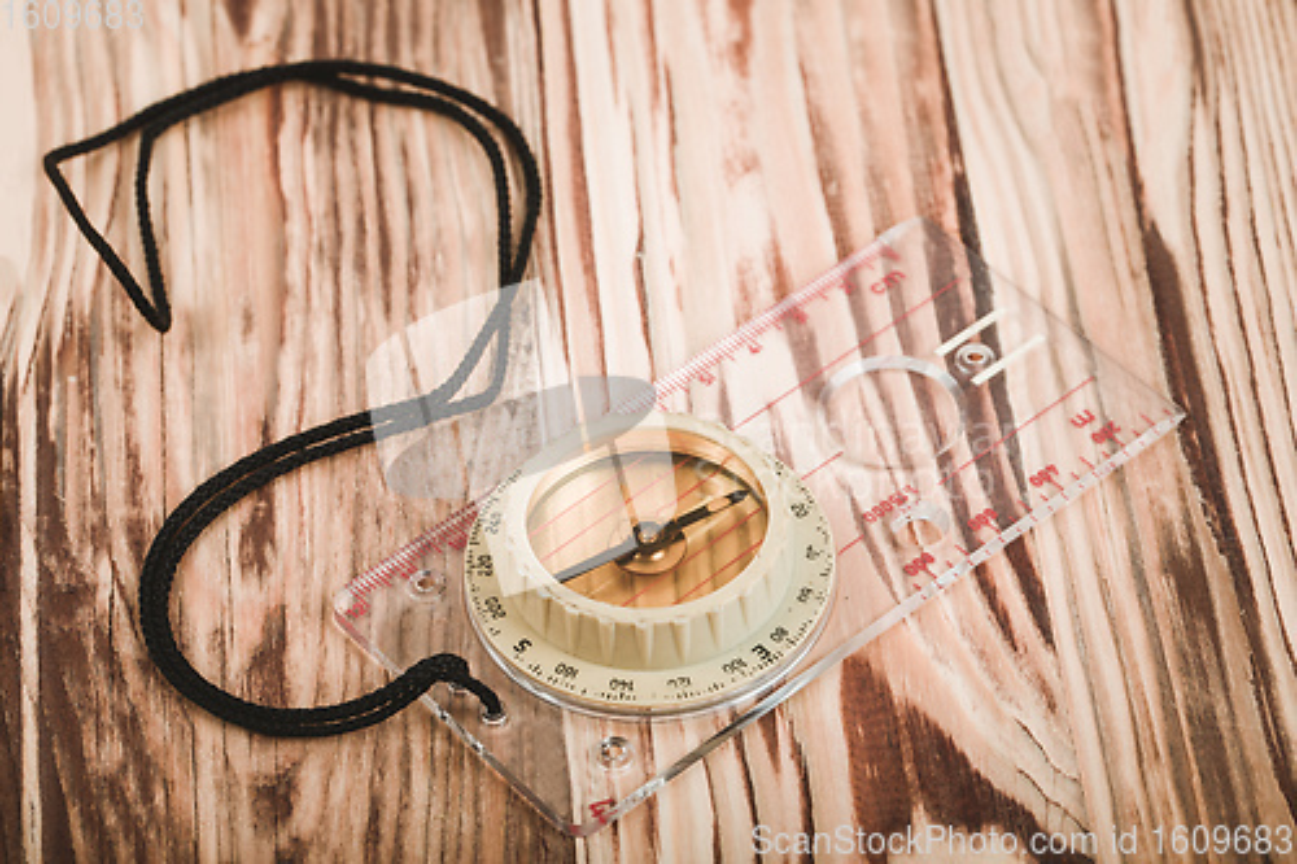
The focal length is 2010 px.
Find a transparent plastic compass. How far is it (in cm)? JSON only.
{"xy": [743, 517], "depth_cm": 28.4}
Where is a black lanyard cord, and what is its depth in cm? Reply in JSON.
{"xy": [335, 429], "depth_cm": 30.2}
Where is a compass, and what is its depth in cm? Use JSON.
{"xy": [649, 566], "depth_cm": 28.0}
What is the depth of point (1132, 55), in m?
0.360
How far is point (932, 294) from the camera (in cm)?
32.3
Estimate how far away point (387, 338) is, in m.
0.317
